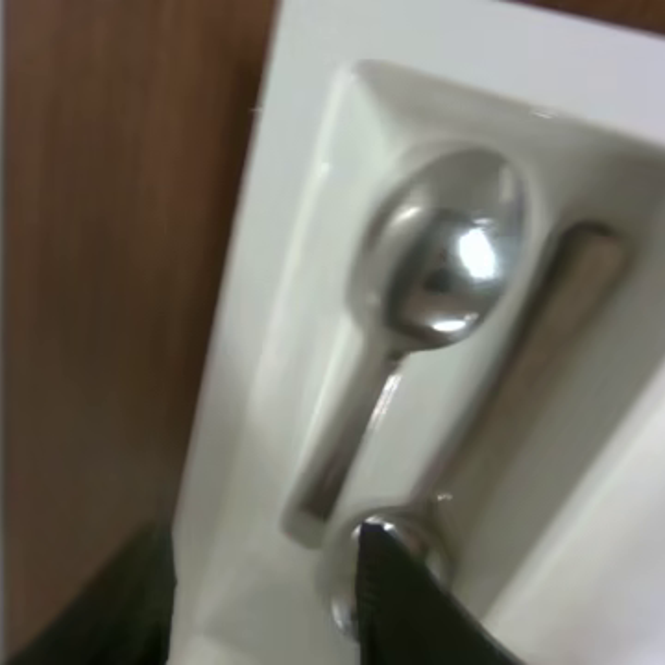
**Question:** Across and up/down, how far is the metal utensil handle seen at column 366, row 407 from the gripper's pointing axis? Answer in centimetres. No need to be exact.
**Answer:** 4 right; 5 down

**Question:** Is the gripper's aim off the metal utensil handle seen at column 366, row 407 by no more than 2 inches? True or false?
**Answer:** False

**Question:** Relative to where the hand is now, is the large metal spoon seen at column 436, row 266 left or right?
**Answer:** right

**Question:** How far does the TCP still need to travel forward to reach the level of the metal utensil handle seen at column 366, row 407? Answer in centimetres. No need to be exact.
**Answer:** 13

